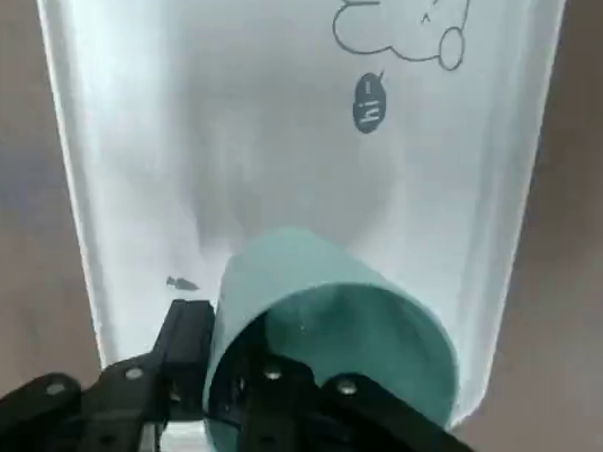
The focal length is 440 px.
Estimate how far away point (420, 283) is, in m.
0.24
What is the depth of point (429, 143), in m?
0.21
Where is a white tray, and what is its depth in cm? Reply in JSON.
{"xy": [214, 38], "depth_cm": 19.1}
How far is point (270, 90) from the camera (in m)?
0.20
